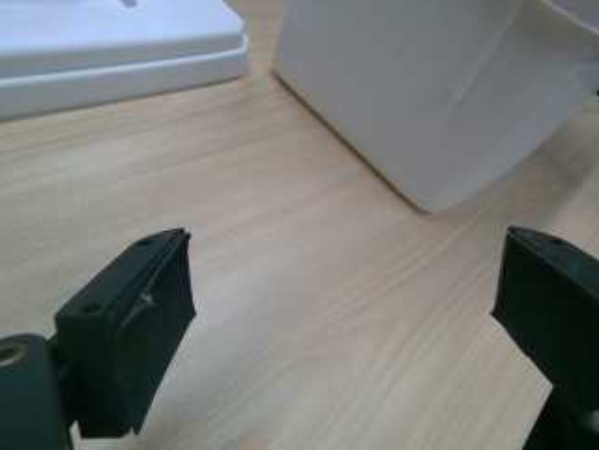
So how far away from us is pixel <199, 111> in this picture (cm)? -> 24.8 cm
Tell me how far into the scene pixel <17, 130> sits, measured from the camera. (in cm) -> 19.6 cm
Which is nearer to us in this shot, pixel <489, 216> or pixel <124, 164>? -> pixel <124, 164>
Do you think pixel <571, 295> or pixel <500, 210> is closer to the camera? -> pixel <571, 295>
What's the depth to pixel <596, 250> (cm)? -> 30.3 cm
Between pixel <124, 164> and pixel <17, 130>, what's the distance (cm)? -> 5.1 cm
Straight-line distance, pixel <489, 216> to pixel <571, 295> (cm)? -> 22.4 cm
